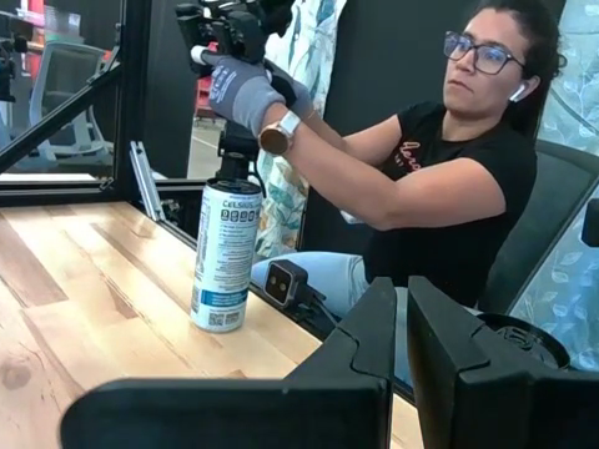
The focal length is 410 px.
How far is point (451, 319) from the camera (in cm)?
7.8
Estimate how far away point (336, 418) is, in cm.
3.6
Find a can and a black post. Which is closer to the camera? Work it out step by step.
Can: at (231, 197), depth ≈ 39.3 cm
Black post: at (135, 18), depth ≈ 62.5 cm
Compare the depths: 39.3 < 62.5
Answer: can
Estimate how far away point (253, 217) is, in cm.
41.3
